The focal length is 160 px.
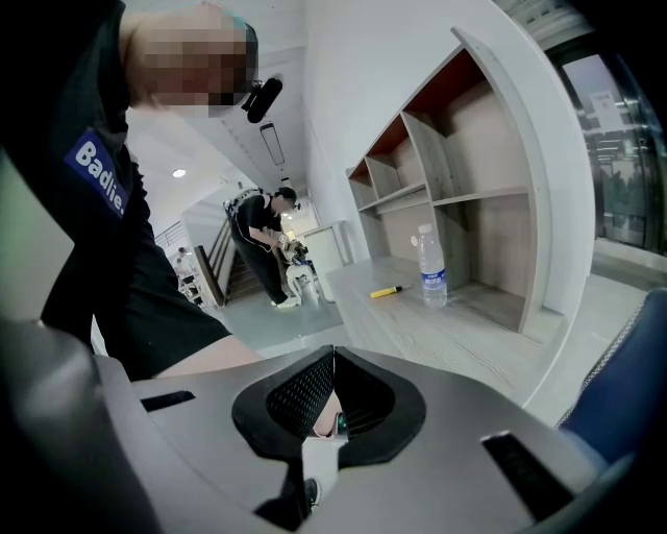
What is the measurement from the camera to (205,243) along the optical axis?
2556mm

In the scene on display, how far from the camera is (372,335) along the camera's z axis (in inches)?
14.08

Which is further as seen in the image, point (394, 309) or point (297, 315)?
point (297, 315)

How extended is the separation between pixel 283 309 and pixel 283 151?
108.10 inches

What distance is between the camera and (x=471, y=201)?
0.323 meters

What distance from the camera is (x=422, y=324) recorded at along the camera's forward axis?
330 mm

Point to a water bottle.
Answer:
(431, 268)

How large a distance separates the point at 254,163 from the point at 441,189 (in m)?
3.328

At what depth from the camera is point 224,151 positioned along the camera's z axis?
1.618m

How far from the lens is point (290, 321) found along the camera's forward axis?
147.7 centimetres

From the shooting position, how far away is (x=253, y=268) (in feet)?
4.819

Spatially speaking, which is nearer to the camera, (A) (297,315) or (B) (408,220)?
(B) (408,220)

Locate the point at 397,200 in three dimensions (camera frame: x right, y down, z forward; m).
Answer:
(0.278, -0.285, 0.633)

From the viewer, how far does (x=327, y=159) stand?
56.41 inches

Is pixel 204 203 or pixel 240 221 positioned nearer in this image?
pixel 240 221

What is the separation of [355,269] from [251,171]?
3042mm

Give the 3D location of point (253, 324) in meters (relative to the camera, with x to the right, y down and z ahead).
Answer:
(-0.910, 0.668, 1.611)

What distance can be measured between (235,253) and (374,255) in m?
3.638
